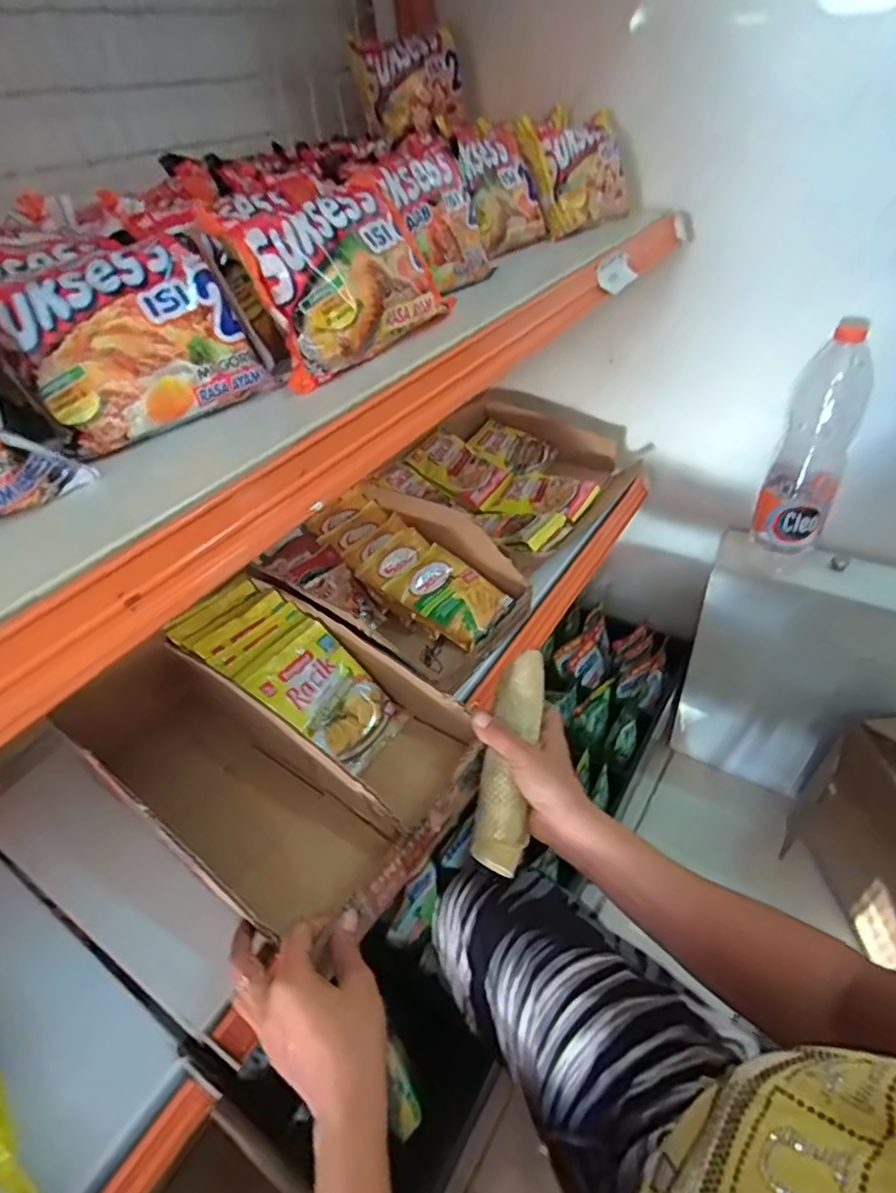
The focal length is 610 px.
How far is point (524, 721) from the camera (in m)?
0.514
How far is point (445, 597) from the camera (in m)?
0.708
